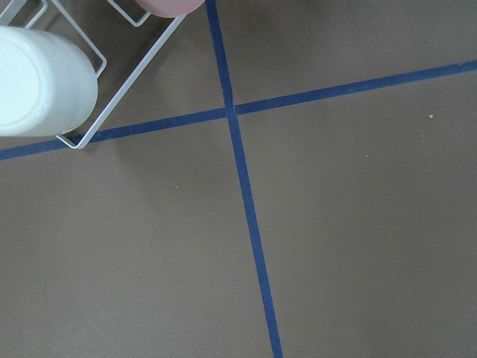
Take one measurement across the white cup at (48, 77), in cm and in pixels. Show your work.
True size ~ 6.3 cm
Edge pixels: (48, 33), (48, 135)
Size in pixels = 135 - 33 = 102 px
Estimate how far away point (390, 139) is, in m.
0.349
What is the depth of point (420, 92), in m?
0.347
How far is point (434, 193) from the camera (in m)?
0.354
